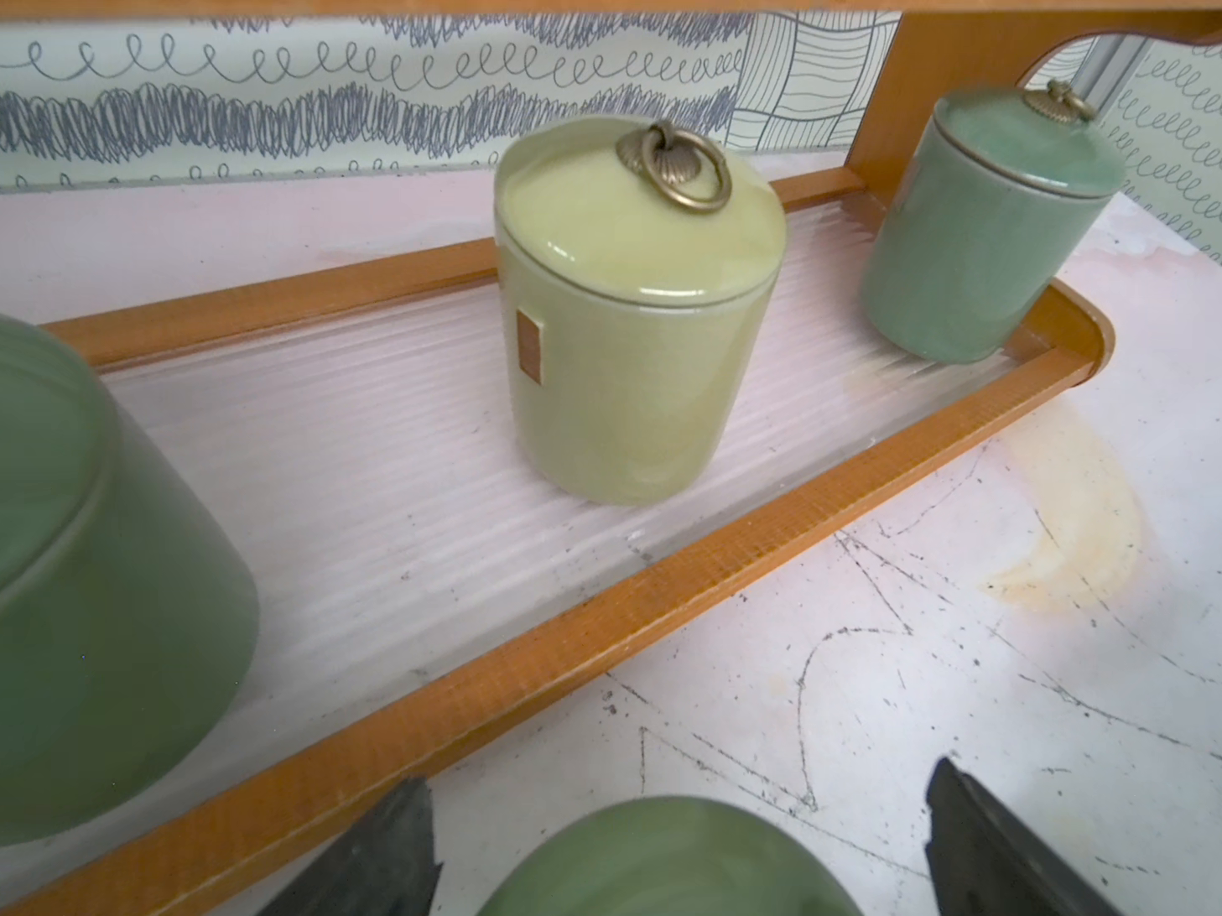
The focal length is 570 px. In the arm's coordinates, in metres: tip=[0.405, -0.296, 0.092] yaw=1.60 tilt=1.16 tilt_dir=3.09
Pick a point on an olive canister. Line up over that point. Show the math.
Olive canister: pixel (637, 225)
Going straight down, the gripper lands at: (637, 873)
Error right in the picture ≈ -0.017 m
Error up in the picture ≈ 0.107 m
Picture right, in the arm's axes = (cos(yaw), sin(yaw)) = (cos(1.60), sin(1.60)) = (-0.029, 1.000)
Picture up, in the arm's axes = (-sin(yaw), cos(yaw)) = (-1.000, -0.029)
Move = error right × picture right + error up × picture up = -0.017 × (-0.029, 1.000) + 0.107 × (-1.000, -0.029) = (-0.107, -0.020) m
New position = tip + move = (0.405, -0.296) + (-0.107, -0.020) = (0.298, -0.316) m
Length of the move = √((-0.107)² + (-0.020)²) = 0.109 m
Lined up before moving (within 0.02 m)? 0.109 ≥ 0.02, so no
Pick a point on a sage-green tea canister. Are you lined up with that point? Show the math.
Sage-green tea canister: pixel (1016, 173)
Going straight down, the gripper lands at: (637, 873)
Error right in the picture ≈ 0.121 m
Error up in the picture ≈ 0.197 m
Picture right, in the arm's axes = (cos(yaw), sin(yaw)) = (cos(1.60), sin(1.60)) = (-0.029, 1.000)
Picture up, in the arm's axes = (-sin(yaw), cos(yaw)) = (-1.000, -0.029)
Move = error right × picture right + error up × picture up = 0.121 × (-0.029, 1.000) + 0.197 × (-1.000, -0.029) = (-0.201, 0.115) m
New position = tip + move = (0.405, -0.296) + (-0.201, 0.115) = (0.204, -0.181) m
Length of the move = √((-0.201)² + 0.115²) = 0.232 m
Lined up (within 0.02 m)? 0.232 ≥ 0.02, so no
